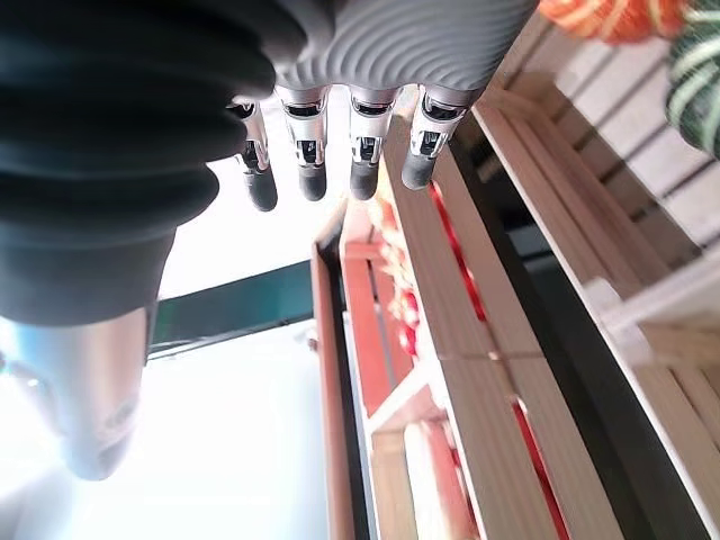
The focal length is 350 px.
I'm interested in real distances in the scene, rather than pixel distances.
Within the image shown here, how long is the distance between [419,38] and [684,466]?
342 millimetres

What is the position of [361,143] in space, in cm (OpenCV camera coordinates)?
(0.8, -6.4, 16.0)

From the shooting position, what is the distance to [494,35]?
0.235 feet

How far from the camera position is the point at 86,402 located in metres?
0.078

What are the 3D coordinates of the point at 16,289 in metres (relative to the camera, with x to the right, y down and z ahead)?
(-0.052, 0.000, 0.057)

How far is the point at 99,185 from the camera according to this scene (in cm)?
5.2

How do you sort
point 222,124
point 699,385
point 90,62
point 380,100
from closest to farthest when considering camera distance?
point 90,62 < point 222,124 < point 380,100 < point 699,385

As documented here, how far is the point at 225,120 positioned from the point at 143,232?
0.024m

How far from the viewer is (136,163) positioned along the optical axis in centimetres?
5.2

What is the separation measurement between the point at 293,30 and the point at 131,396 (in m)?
0.092

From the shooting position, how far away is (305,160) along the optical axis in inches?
6.25

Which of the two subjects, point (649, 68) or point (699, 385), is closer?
point (699, 385)

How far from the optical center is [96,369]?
0.243ft

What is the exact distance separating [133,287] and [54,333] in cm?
1.5

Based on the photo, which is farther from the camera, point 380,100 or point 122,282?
point 380,100

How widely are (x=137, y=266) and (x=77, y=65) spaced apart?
1.27 inches

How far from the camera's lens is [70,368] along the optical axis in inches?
2.79

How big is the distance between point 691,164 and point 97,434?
1.758 feet

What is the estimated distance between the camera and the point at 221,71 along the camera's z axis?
54 mm

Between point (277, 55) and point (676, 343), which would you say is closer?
point (277, 55)

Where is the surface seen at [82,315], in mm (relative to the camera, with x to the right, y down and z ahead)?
(-46, 5, 64)

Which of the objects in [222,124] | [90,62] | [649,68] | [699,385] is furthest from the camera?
[649,68]

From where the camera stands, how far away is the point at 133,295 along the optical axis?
0.068m
